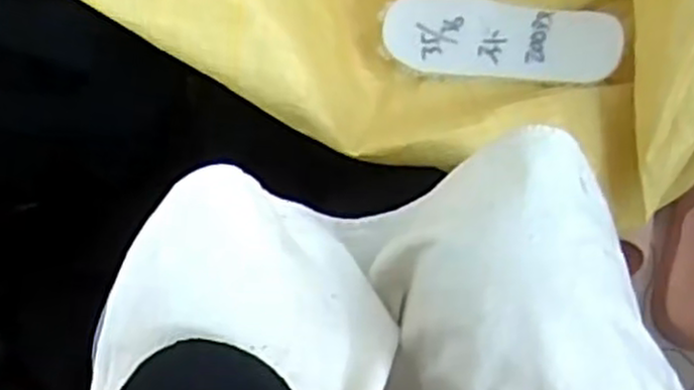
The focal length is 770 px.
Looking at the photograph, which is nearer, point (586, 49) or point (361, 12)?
point (586, 49)

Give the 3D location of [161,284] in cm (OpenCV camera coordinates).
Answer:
(-8.8, 4.3, 37.7)

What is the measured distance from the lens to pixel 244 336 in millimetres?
373

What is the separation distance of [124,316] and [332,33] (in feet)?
1.111

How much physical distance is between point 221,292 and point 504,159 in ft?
0.550

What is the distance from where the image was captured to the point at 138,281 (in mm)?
383

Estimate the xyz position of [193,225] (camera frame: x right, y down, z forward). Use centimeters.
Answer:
(-7.5, 1.5, 38.5)

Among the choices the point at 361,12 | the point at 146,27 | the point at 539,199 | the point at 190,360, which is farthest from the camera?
the point at 361,12

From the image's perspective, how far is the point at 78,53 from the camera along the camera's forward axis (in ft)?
2.174

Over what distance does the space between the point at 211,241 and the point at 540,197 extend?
17.0 cm

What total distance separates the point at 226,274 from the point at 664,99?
0.341 metres

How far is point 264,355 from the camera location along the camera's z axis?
1.218 feet

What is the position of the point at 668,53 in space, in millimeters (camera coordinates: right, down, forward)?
(226, -100, 532)

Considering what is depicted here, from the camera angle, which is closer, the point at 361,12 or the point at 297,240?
the point at 297,240

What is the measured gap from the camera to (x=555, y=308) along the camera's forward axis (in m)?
0.379

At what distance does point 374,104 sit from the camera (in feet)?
2.050

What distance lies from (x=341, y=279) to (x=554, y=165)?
0.140 meters

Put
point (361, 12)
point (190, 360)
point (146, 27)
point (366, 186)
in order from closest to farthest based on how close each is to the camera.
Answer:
1. point (190, 360)
2. point (146, 27)
3. point (361, 12)
4. point (366, 186)

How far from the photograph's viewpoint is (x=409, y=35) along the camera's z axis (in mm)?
650

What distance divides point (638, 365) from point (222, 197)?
0.230 m

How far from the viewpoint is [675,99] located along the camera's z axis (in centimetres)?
53.9

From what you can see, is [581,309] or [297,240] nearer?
[581,309]

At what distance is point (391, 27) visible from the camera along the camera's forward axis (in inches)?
25.85
